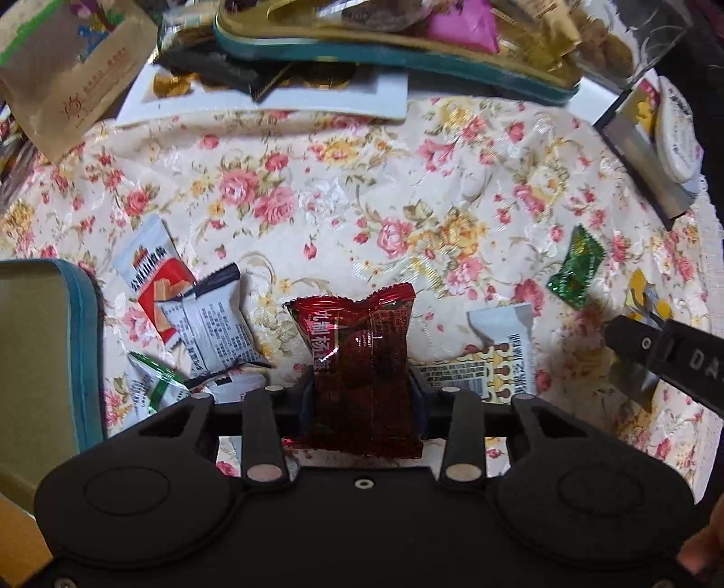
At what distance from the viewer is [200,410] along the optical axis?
0.270 feet

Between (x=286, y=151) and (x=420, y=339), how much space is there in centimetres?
14.6

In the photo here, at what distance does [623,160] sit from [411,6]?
23.2 centimetres

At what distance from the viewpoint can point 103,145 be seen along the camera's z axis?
0.557 feet

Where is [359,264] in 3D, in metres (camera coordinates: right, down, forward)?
(-0.004, -0.018, 0.196)

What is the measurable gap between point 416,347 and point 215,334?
0.111 meters

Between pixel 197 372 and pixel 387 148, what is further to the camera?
pixel 387 148

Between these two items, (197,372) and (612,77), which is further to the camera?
(612,77)

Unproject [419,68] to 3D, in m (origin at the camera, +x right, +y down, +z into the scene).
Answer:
(0.037, -0.156, 0.193)

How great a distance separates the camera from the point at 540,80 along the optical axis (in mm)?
195

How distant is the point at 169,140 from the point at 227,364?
0.159 m

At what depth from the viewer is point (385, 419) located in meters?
0.127

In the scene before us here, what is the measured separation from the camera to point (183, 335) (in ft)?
0.508

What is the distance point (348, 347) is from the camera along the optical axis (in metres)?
0.134

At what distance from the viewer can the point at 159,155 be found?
19.3 centimetres

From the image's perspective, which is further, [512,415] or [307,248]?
[307,248]

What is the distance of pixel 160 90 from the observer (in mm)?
191
